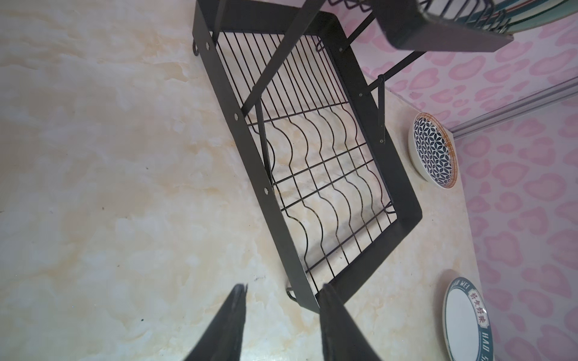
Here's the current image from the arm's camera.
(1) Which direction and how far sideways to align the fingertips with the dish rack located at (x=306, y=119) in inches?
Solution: Right by 1.7 inches
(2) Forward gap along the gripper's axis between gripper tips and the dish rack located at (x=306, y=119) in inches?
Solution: 12.6 inches
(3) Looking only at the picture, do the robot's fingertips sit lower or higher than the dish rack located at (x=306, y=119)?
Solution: Lower
